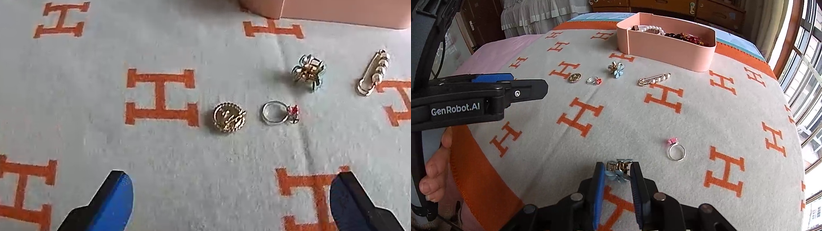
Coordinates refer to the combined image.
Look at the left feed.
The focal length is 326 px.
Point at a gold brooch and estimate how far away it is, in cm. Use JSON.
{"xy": [230, 118], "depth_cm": 19.3}
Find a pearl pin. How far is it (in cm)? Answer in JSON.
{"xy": [373, 73], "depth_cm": 22.6}
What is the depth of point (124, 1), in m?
0.261
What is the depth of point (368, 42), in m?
0.248
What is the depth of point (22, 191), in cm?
15.9
